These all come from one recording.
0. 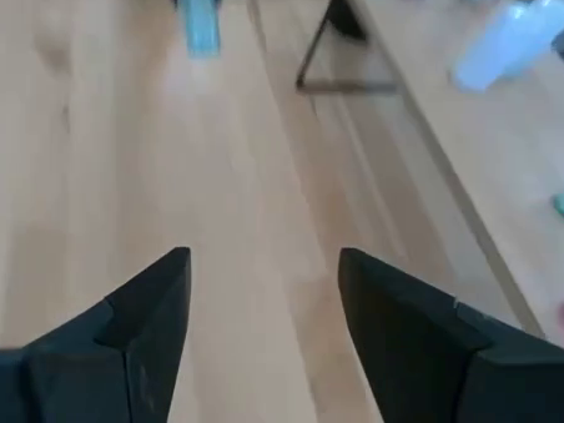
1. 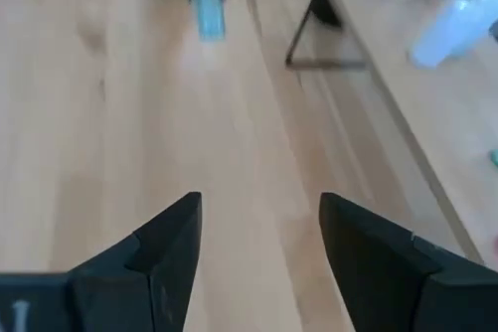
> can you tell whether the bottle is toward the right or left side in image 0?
right
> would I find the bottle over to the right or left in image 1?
right
